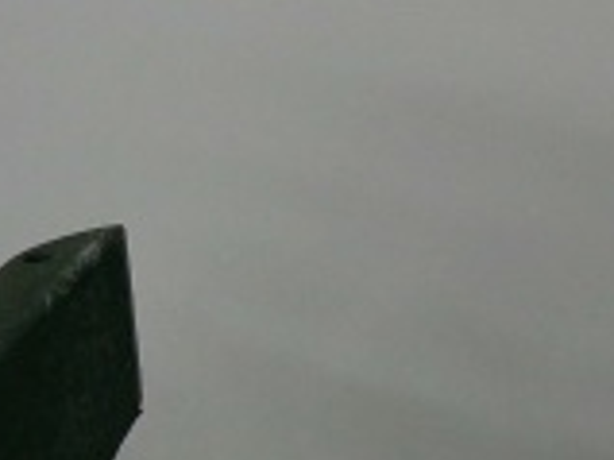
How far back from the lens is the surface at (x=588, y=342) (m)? Along the camera's viewing axis, the surface at (x=588, y=342) is 0.134 metres out.
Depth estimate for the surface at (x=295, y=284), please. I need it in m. From where the picture was taken, the surface at (x=295, y=284) is about 0.146 metres away.
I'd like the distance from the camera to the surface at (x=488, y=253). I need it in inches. In this image, the depth of the surface at (x=488, y=253) is roughly 5.7 inches.
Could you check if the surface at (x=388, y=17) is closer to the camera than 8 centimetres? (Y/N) N.
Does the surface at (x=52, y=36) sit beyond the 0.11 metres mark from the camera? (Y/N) Y.
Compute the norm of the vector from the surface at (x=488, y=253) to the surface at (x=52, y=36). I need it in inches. A straight line from the surface at (x=488, y=253) to the surface at (x=52, y=36) would be 4.2 inches long.
